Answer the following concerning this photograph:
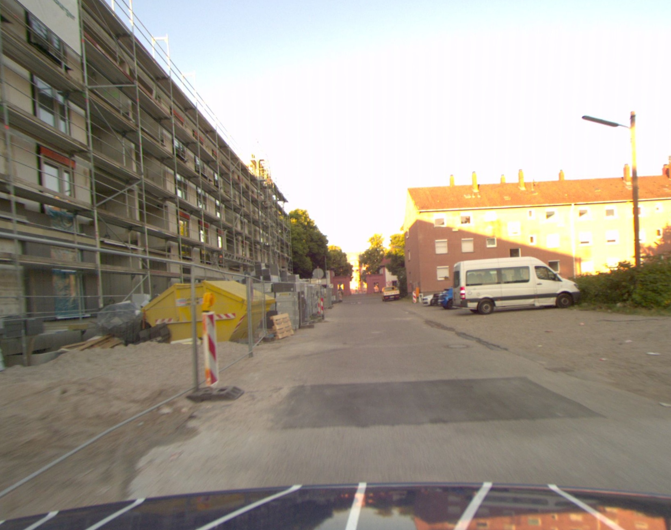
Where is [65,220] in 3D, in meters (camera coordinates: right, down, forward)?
(-9.23, -1.46, 13.74)

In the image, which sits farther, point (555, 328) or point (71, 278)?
point (71, 278)

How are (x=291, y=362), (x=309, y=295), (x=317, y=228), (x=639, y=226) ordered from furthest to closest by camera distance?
(x=317, y=228) → (x=639, y=226) → (x=309, y=295) → (x=291, y=362)

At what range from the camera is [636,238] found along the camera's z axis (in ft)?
124

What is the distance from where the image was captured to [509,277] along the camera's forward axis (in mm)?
19214

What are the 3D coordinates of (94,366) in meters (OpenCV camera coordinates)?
(-5.95, 2.57, 9.52)

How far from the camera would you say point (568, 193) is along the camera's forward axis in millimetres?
39439

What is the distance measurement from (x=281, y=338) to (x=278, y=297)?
150 inches

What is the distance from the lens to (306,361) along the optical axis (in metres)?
8.74

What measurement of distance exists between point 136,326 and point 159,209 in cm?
1067

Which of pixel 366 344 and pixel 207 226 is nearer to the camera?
pixel 366 344

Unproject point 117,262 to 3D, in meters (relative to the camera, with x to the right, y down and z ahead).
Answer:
(-9.89, -0.01, 17.93)

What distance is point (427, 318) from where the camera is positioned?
58.1 feet

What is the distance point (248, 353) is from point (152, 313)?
449cm

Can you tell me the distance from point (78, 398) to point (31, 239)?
9.64m

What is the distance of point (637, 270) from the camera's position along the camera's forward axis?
13785 mm

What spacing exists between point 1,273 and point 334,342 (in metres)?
9.58

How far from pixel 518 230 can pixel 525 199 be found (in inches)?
140

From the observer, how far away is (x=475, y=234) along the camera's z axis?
38720 millimetres

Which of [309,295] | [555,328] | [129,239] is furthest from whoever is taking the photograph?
[309,295]

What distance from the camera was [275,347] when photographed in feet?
37.5

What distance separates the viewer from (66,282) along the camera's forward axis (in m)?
13.5

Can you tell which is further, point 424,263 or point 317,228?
point 317,228
